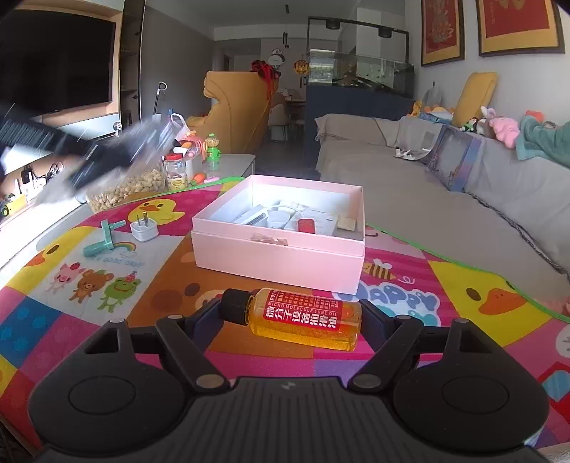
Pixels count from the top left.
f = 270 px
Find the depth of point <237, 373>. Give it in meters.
About 0.193 meters
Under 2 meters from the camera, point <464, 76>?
Yes
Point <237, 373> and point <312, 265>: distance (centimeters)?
About 13.6 centimeters
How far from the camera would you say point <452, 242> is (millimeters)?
About 529 millimeters
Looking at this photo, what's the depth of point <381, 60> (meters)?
About 2.009 meters
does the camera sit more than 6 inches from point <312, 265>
Yes
